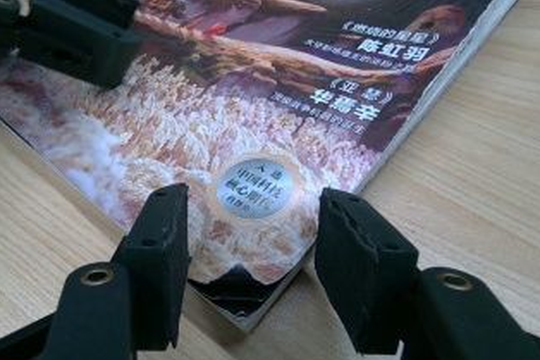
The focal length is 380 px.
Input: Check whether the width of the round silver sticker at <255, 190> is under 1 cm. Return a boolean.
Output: False
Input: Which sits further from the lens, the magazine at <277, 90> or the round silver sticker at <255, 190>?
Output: magazine
